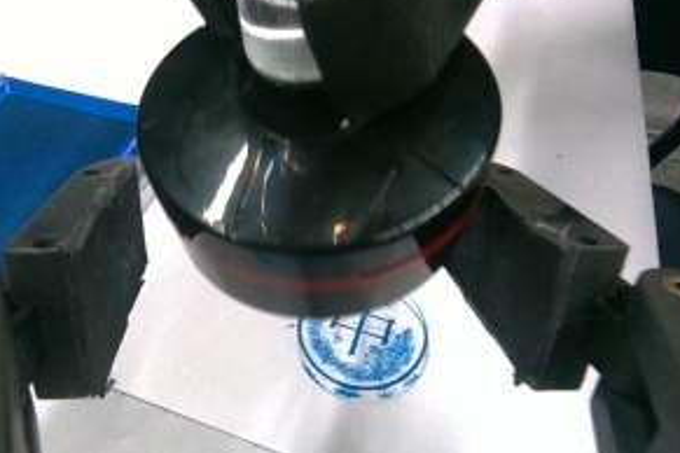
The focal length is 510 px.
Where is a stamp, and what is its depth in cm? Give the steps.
Location: (363, 349)
Edges: (305, 366), (425, 344)
Size in the image = √((425 − 305)² + (366 − 344)²) = 122 px
Actual size ≈ 3.7 cm
Distance from the camera = focal length × actual size / size in the image = 510 × 3.7 / 122 = 15.5 cm
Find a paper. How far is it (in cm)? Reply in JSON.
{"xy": [475, 442], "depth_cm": 13.5}
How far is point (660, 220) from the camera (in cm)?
27.3
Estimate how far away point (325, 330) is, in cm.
15.7
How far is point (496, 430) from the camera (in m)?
0.136
